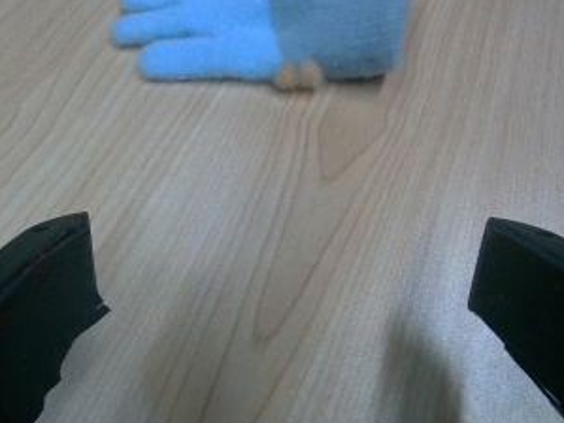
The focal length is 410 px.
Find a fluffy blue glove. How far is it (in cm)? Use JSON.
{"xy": [293, 38], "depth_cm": 16.1}
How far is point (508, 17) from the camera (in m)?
0.175
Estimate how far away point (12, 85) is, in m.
0.178
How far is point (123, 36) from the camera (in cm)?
18.3
